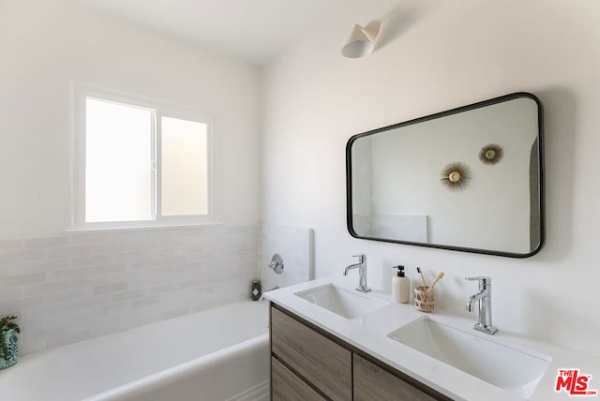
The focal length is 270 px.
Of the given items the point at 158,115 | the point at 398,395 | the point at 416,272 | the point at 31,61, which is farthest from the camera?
the point at 158,115

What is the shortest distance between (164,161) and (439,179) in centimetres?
207

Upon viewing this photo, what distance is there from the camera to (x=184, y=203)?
2.37 metres

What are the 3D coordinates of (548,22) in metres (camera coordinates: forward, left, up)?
(1.01, -0.94, 0.67)

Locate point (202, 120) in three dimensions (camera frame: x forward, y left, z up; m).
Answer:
(2.43, 0.88, 0.73)

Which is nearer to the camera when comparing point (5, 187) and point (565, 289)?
point (565, 289)

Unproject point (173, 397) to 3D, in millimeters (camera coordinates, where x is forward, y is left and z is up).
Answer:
(1396, 657, -1029)

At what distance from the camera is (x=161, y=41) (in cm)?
217

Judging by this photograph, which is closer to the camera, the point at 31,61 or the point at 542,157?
the point at 542,157

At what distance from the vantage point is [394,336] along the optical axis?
1.06 metres

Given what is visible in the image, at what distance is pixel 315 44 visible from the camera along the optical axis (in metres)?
2.06

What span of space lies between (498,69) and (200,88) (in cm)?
216

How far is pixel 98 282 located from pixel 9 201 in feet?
2.37

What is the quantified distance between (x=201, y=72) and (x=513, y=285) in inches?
103

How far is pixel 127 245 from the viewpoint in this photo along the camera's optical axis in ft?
6.61

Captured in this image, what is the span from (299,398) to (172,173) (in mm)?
1910

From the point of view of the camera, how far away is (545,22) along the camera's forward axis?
1018 millimetres

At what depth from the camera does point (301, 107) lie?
7.16 feet

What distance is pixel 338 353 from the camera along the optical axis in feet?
3.62

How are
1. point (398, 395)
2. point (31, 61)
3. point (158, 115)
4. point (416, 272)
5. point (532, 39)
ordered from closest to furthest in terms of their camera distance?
1. point (398, 395)
2. point (532, 39)
3. point (416, 272)
4. point (31, 61)
5. point (158, 115)

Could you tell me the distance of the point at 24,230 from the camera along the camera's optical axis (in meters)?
1.68

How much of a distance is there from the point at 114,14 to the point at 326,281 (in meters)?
2.43

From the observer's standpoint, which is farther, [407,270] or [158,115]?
[158,115]
